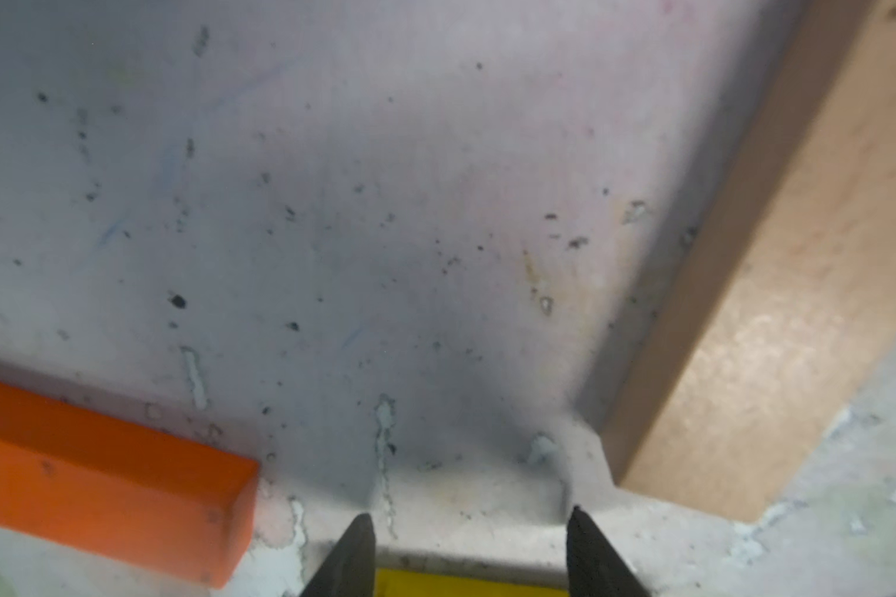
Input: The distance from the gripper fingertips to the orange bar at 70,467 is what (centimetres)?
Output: 8.9 centimetres
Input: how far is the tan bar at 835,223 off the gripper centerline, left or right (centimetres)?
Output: 5.0 centimetres to the right
